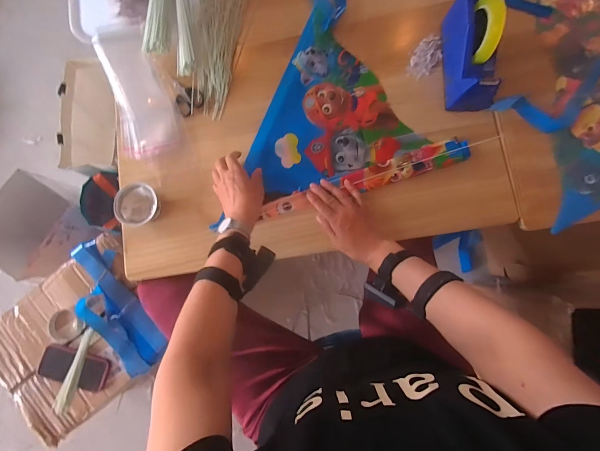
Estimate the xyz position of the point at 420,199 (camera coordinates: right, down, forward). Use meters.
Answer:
(0.243, -0.054, 0.623)

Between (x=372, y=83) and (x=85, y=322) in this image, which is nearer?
(x=372, y=83)

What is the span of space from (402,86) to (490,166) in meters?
0.251

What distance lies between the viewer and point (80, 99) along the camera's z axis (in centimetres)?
99.8

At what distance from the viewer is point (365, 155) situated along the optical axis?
2.081 ft

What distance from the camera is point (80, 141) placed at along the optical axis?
0.995 m

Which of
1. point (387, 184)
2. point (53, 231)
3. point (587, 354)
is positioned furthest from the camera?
point (53, 231)

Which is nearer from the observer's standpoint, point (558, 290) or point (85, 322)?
point (85, 322)

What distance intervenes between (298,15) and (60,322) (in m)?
0.971

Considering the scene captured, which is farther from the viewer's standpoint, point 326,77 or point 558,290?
point 558,290

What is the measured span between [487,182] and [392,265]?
0.303 meters

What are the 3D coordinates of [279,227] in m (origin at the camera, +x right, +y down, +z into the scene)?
(-0.041, 0.002, 0.620)

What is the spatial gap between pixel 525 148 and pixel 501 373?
0.498 meters

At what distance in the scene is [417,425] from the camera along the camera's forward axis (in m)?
0.268

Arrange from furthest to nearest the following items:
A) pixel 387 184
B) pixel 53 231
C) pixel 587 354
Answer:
1. pixel 53 231
2. pixel 587 354
3. pixel 387 184

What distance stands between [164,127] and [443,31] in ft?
2.076

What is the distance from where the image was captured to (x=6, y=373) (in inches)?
32.73

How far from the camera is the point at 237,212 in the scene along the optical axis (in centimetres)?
51.8

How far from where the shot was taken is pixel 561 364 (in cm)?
31.1

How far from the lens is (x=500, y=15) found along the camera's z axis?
526 mm

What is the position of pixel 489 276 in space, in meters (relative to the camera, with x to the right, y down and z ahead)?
(0.691, 0.182, 1.138)

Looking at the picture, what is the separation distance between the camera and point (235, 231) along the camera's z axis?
0.488m

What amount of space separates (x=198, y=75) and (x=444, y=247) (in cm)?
98.7
